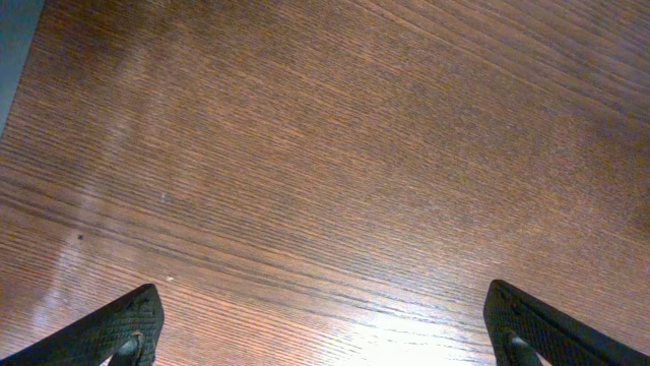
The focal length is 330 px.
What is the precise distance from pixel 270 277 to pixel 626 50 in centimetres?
24.3

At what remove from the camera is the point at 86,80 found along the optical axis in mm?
169

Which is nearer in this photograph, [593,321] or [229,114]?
[229,114]

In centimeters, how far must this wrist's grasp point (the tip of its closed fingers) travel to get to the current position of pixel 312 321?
10.9

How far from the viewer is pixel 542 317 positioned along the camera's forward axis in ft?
0.23

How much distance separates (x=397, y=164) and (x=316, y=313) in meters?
0.10

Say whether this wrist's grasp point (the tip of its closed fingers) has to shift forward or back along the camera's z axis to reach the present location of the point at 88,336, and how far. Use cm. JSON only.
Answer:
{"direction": "back", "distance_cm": 2.8}

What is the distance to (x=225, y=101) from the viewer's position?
17.5cm

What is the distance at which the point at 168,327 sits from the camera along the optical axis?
7.37 inches

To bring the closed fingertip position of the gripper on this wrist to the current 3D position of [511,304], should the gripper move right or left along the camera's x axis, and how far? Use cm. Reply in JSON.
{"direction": "right", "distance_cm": 4.8}

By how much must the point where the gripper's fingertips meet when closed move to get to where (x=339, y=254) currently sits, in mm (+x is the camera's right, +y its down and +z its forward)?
(9, 7, 95)

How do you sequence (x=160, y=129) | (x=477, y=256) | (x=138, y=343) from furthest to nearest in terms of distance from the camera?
(x=477, y=256)
(x=160, y=129)
(x=138, y=343)

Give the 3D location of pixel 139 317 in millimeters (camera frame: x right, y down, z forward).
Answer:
(-48, 34, 84)

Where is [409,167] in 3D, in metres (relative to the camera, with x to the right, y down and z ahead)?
(0.047, -0.009, 0.187)

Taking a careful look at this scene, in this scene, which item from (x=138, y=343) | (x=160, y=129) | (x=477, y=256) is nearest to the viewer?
(x=138, y=343)

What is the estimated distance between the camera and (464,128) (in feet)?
0.61

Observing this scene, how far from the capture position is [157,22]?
16.8cm

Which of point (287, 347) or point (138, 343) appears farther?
point (287, 347)

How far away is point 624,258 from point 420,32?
18.9 cm

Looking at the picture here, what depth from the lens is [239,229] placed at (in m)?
0.18

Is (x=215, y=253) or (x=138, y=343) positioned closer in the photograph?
(x=138, y=343)

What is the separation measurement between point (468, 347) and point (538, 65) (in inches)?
6.79

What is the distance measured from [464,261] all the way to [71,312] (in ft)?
0.74

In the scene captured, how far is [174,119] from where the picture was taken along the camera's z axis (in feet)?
0.57

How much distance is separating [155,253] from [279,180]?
8.0cm

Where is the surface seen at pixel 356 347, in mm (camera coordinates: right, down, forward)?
(19, 98, 197)

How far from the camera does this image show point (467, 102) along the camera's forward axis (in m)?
0.18
